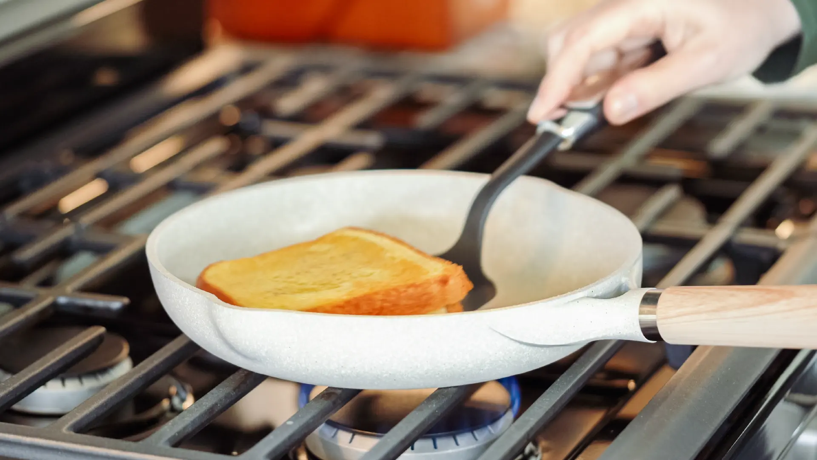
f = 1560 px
[request] How long is the burner cap at pixel (405, 400) in actual size?
[reply] 95 millimetres
[request] How far does the camera sit from the spatula at pixel (527, 159)?
[reply] 833 millimetres
[request] Estimate the camera's range to the burner cap at pixel (405, 400).
[reply] 748 millimetres
[request] What is the length of the toast slice at pixel (341, 277) at its widest or tallest, whichever is longer?
[reply] 133 millimetres
